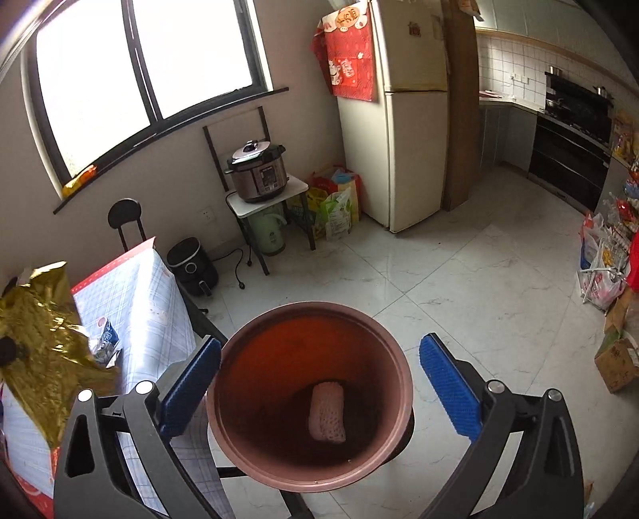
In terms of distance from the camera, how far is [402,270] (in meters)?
1.277

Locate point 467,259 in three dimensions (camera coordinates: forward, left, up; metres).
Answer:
(1.247, -0.872, 0.036)

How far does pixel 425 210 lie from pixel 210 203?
53.85 inches

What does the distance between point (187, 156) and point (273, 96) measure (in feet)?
1.992

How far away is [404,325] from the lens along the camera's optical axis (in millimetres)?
1047

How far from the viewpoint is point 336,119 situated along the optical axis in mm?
1439

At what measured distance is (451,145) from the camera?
1248 mm

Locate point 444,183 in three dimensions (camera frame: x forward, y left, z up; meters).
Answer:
(1.448, -0.858, 0.557)

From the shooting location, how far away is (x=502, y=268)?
1150 mm

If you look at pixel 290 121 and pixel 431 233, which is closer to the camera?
pixel 290 121

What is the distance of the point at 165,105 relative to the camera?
99.2 cm

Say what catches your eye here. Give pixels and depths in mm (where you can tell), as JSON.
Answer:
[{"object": "stand", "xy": [278, 198], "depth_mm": 1161}, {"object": "pink foam net", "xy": [328, 411]}, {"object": "fridge", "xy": [411, 120], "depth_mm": 1012}, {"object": "brown bin", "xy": [256, 459], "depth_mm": 228}]

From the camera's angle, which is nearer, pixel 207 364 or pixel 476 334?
pixel 207 364

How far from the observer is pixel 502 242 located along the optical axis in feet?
4.218

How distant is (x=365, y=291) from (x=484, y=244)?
860 millimetres

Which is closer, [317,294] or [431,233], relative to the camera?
[317,294]

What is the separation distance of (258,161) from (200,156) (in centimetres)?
46.2

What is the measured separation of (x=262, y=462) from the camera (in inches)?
9.06
